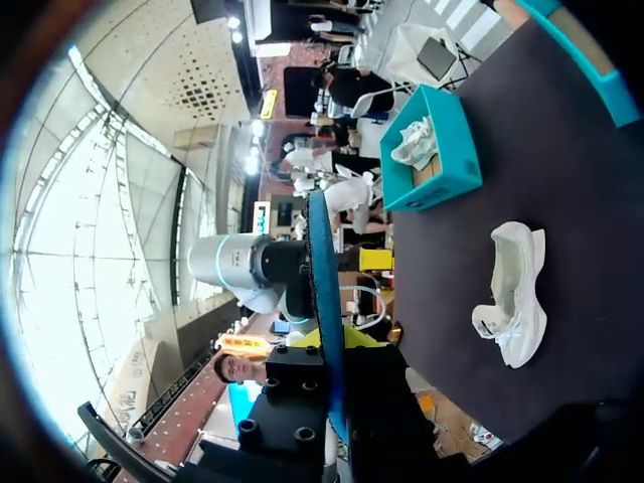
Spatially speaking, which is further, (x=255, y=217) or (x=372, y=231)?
(x=255, y=217)

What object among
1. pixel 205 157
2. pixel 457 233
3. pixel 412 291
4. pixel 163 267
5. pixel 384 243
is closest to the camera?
pixel 457 233

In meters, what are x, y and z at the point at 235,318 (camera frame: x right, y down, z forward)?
(-3.645, 2.560, 6.752)

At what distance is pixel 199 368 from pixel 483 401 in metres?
6.071

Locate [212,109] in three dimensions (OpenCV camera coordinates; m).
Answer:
(-3.536, -3.952, 4.313)

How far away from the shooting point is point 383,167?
764 millimetres

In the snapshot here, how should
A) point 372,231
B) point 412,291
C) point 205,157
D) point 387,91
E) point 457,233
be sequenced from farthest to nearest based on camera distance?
point 205,157, point 372,231, point 387,91, point 412,291, point 457,233

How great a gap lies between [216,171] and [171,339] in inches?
193.68

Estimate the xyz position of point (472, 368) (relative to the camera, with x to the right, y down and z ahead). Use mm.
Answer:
(371, 332, 422)

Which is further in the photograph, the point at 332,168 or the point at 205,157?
the point at 205,157

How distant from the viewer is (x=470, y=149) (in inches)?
16.82

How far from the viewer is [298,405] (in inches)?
2.41

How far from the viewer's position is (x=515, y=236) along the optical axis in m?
0.264

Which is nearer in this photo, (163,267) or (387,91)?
(387,91)

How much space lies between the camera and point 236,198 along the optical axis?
264.99 inches

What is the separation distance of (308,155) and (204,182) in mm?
4585

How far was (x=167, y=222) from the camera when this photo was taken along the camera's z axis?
4.365 meters

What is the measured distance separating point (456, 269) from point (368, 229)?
2059 millimetres

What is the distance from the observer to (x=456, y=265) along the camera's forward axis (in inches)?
21.74

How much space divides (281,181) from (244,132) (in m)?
2.210

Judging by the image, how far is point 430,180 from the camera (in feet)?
1.495

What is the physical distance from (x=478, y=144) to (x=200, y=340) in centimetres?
680.6

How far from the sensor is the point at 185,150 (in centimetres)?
454.2
